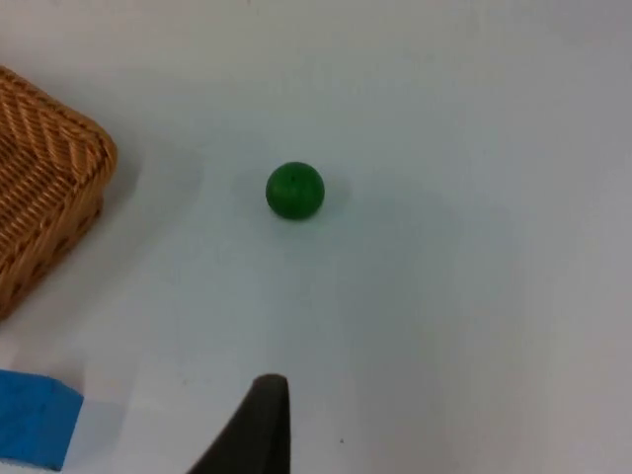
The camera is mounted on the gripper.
Query: Would cropping away the right half of this picture keep the part of the wicker basket at 57,157 in view?
Result: yes
Query: Which direction, right or left, must x grow across the image so that the green ball gets a larger x than the blue block at 40,409?
Result: right
Query: Where should a robot be, left or right of the wicker basket at 57,157, to push it away from the side edge of the picture it's nearest?
Result: left
Query: For a vector drawn from the blue block at 40,409 to the green ball in image coordinates, does its horizontal component point right or left?
Result: right
Query: Reading the image line by line, starting at the top like a page of text, which of the blue block at 40,409 or the green ball comes later?
Result: the blue block
